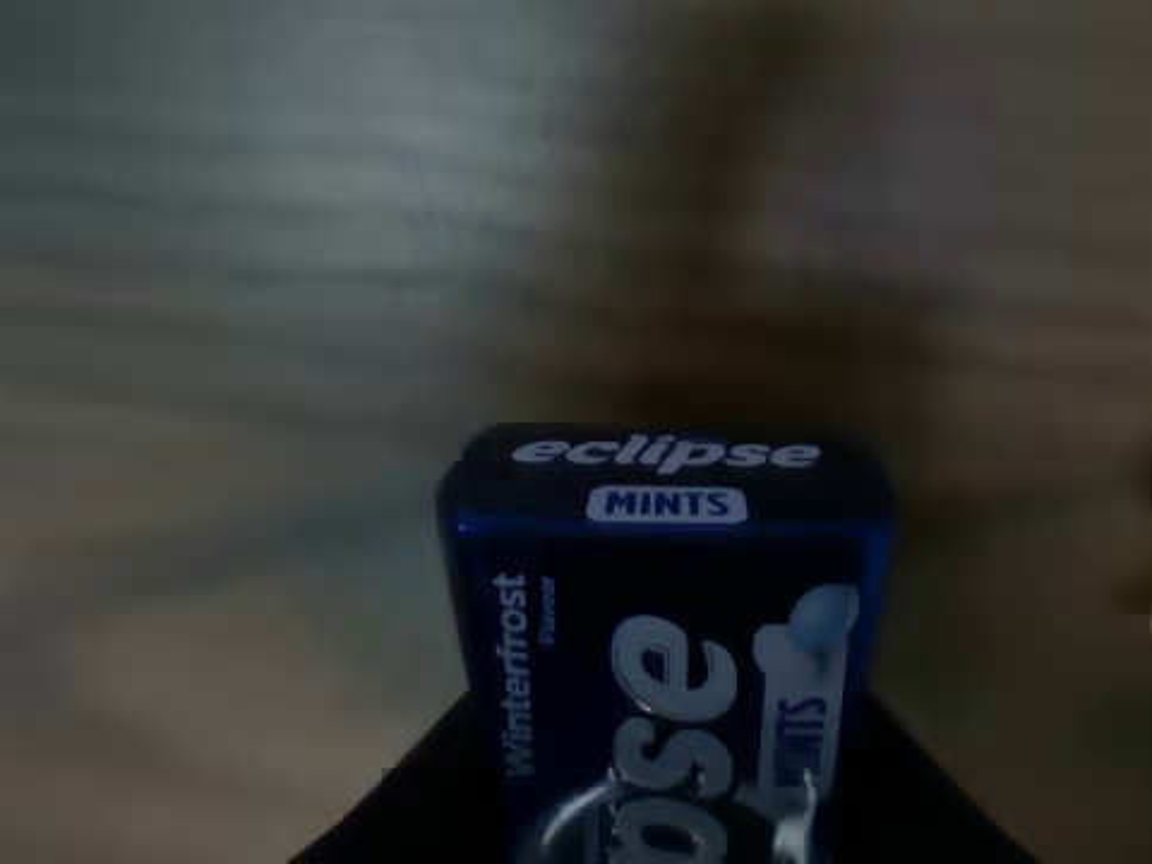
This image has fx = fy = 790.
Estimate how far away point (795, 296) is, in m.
0.098
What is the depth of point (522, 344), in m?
0.100
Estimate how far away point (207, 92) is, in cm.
9.1
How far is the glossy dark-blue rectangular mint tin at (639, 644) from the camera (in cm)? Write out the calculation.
Actual span ~ 3.3 cm
Opposite edges: (462, 644), (870, 644)
Apparent span = 870 - 462 = 408 px
Depth = focal length * actual span / apparent span = 790 * 3.3 / 408 = 6.4 cm
